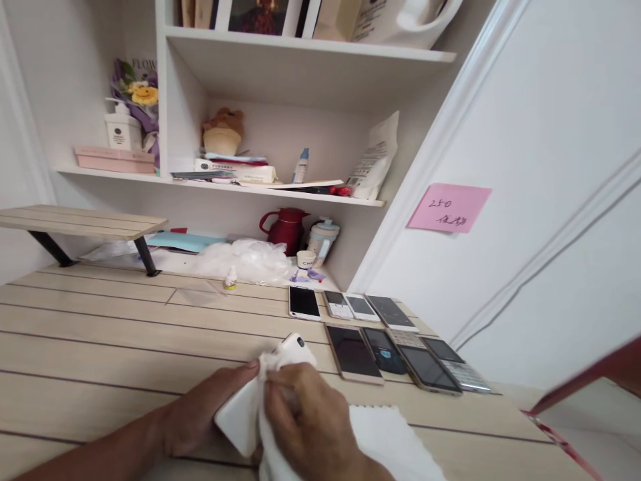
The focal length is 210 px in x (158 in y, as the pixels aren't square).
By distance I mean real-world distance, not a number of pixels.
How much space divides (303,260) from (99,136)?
84.6 centimetres

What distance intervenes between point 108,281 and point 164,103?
579 millimetres

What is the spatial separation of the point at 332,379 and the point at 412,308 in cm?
47.7

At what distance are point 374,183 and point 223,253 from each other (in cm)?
50.8

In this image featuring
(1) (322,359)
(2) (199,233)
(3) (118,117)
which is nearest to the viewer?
(1) (322,359)

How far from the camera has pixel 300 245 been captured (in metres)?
0.879

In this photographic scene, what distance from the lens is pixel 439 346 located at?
533 millimetres

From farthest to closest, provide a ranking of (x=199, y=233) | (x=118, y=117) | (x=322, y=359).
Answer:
(x=199, y=233) → (x=118, y=117) → (x=322, y=359)

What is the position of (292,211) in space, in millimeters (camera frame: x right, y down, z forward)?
(-103, -146, 810)

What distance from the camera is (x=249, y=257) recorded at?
65.9cm

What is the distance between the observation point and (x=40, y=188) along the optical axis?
0.336 metres

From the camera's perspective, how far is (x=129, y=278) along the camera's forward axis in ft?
1.457

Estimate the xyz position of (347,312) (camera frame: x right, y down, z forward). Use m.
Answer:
(0.056, 0.227, 0.554)

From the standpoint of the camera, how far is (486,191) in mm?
623

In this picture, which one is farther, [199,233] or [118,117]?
[199,233]

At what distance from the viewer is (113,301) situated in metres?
0.361

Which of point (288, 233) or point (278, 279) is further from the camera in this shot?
point (288, 233)

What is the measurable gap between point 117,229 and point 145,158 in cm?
35.3

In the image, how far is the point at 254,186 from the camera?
1.619 feet

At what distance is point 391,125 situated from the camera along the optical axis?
0.521 m

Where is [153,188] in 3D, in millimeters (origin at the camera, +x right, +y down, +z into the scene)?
(-765, -331, 803)

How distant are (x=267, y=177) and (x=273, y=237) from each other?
1.002 feet

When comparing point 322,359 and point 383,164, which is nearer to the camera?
point 322,359
